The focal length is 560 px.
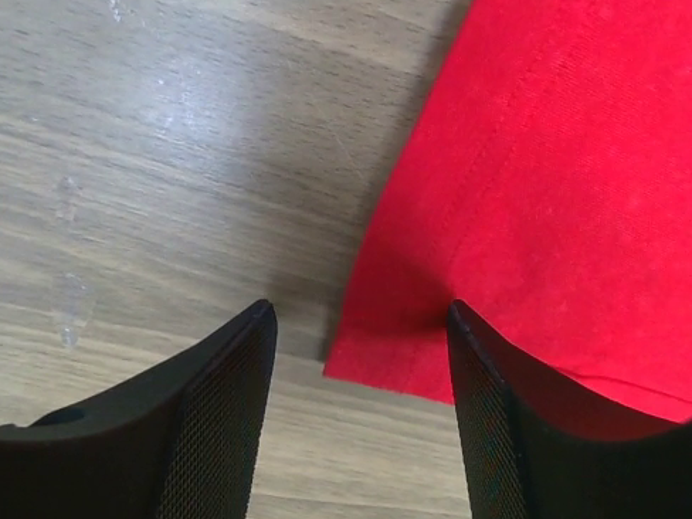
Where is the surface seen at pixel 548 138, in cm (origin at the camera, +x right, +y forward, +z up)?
(4.8, 12.7, 2.9)

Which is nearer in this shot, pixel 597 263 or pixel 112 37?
pixel 112 37

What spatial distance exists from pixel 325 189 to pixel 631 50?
3.00 inches

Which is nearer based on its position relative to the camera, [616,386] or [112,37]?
[112,37]

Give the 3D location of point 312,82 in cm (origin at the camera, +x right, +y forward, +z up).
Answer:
(-0.7, 12.4, 4.0)

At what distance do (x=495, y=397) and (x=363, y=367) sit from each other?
0.078 m

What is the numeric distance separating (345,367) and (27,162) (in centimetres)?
9.7

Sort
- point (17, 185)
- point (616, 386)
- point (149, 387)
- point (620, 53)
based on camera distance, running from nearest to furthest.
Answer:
point (149, 387), point (620, 53), point (17, 185), point (616, 386)

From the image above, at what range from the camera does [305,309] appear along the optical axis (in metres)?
0.153

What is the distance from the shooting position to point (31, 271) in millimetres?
151

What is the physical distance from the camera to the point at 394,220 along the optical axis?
139mm

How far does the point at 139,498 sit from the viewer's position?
0.227ft

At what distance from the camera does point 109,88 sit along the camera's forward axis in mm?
127

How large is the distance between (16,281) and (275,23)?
9.8 cm

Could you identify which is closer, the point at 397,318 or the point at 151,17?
the point at 151,17

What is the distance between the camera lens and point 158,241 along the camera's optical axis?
145mm

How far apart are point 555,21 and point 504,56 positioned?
13mm

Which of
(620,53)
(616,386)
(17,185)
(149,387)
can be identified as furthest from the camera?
(616,386)

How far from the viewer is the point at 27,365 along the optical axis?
16.7cm

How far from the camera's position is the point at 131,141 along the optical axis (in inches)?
5.21

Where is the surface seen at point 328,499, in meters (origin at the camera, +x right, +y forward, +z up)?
(-0.006, 0.191, -0.082)

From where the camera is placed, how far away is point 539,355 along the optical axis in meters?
0.158
